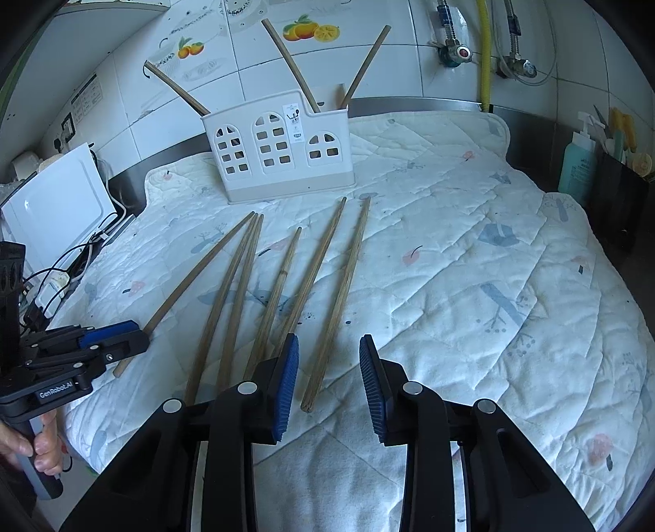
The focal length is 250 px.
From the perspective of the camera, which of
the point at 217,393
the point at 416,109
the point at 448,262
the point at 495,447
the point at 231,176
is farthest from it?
the point at 416,109

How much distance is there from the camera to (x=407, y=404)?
2.84 inches

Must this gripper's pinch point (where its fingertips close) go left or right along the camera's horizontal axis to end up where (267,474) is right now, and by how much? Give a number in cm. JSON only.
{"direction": "left", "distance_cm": 3.0}

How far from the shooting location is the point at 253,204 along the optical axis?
32.6 centimetres

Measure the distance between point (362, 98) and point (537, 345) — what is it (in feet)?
1.468

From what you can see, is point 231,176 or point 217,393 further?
point 231,176

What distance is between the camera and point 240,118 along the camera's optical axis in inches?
10.15

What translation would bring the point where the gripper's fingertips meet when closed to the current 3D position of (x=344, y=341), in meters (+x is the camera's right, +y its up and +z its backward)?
(0.010, -0.002, -0.020)

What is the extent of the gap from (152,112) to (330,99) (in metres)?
0.440

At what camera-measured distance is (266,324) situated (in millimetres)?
166

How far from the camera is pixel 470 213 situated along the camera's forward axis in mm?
234

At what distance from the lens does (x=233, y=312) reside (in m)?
0.180

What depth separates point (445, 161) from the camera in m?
0.363

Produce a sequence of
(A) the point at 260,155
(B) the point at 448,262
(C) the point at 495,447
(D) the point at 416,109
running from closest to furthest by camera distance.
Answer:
(C) the point at 495,447 → (B) the point at 448,262 → (A) the point at 260,155 → (D) the point at 416,109

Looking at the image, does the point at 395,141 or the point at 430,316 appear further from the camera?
the point at 395,141

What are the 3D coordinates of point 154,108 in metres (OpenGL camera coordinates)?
(-0.393, 0.389, -0.375)

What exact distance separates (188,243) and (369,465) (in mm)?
300

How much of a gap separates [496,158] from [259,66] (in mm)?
477

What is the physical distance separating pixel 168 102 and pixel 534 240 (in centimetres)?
68.1

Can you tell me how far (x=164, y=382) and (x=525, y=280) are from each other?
281mm

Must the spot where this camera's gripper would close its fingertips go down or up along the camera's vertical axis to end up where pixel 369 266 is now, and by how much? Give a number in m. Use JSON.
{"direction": "up", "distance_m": 0.046}

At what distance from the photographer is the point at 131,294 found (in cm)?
22.5

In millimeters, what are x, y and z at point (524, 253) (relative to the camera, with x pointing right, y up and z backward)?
(177, 22, -173)

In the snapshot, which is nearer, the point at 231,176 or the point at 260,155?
the point at 260,155

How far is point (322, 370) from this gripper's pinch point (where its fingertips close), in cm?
1.8

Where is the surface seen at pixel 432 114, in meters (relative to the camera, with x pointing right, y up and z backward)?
(0.183, 0.281, -0.338)

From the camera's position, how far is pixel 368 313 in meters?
0.162
